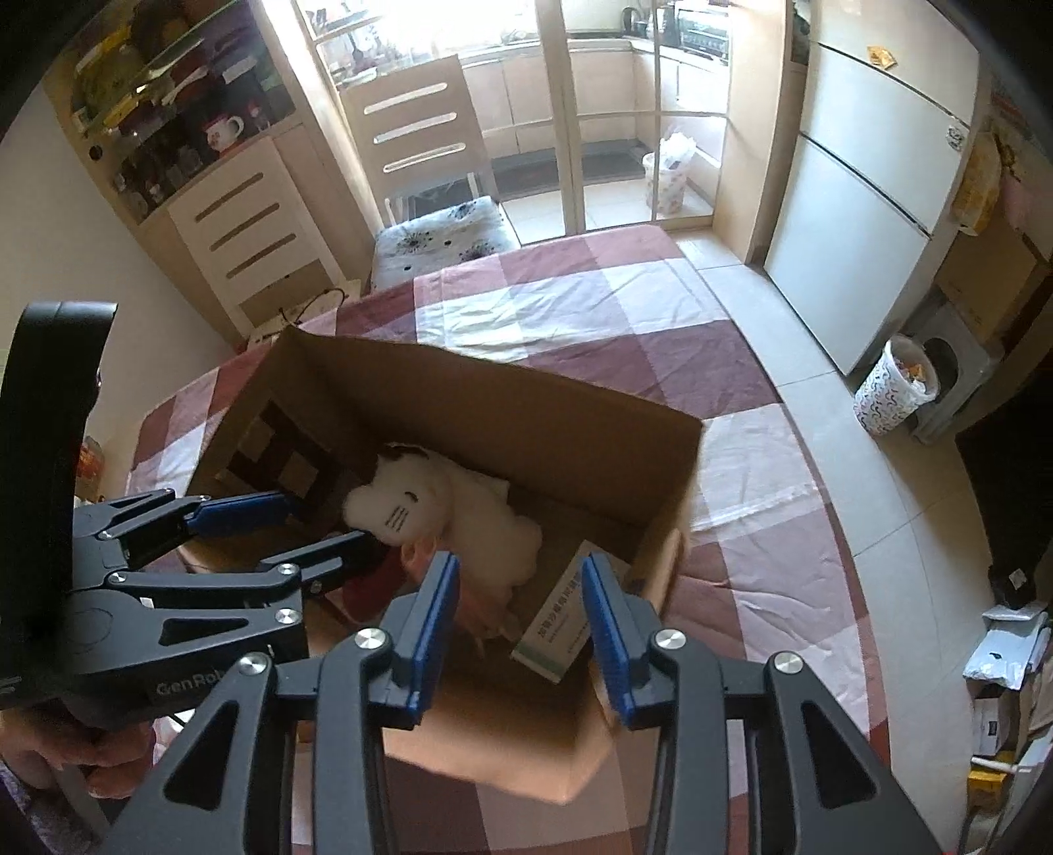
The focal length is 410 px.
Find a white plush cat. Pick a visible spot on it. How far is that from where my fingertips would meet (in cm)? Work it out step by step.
Where the fingertips would meet: at (521, 566), depth ≈ 12.9 cm
White plush cat: at (422, 507), depth ≈ 22.4 cm
Forward = object depth − fingertip depth = 22.4 − 12.9 = 9.5 cm
Right of the fingertips ≈ -5.5 cm
Down from the fingertips ≈ -0.7 cm
Total distance = √(forward² + right² + down²) = √(9.5² + (-5.5)² + (-0.7)²) = 11.0 cm
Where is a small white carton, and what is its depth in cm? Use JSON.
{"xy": [560, 619], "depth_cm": 24.0}
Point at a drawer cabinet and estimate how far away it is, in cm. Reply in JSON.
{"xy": [310, 181], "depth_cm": 78.1}
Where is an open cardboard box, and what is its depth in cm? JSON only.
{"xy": [527, 408], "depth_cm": 18.3}
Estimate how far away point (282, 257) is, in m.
0.883
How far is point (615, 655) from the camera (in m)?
0.078
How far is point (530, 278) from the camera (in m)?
0.418
